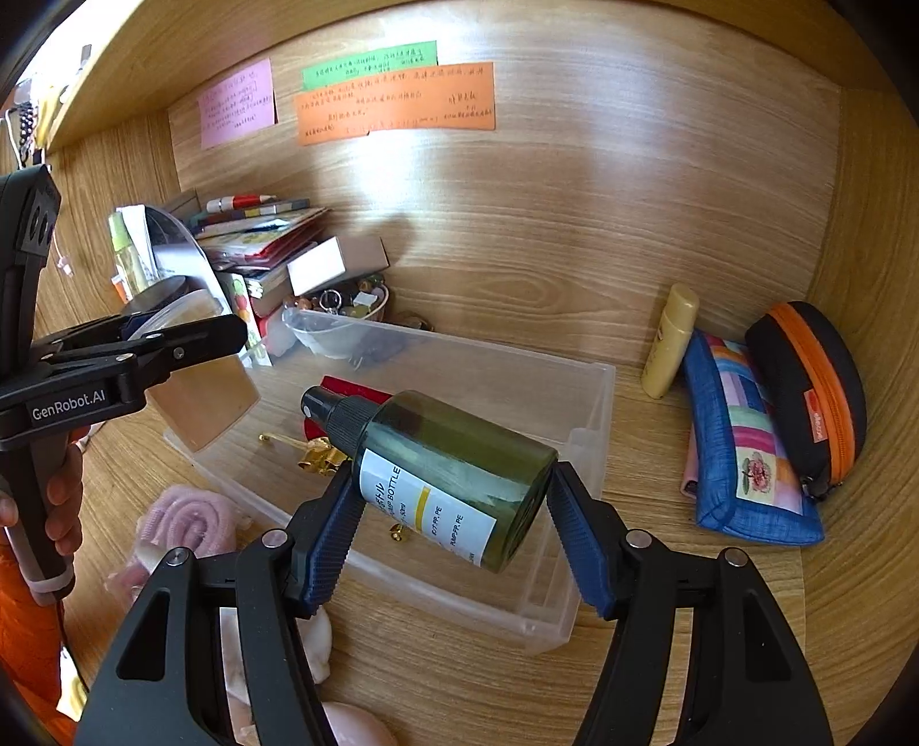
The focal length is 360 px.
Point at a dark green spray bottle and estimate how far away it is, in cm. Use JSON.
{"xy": [453, 459], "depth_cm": 9.1}
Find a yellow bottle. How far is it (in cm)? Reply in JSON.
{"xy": [669, 339], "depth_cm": 25.2}
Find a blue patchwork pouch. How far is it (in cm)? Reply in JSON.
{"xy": [741, 453], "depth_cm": 16.4}
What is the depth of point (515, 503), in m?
0.084
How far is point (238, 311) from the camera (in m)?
0.310
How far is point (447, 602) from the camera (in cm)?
11.4
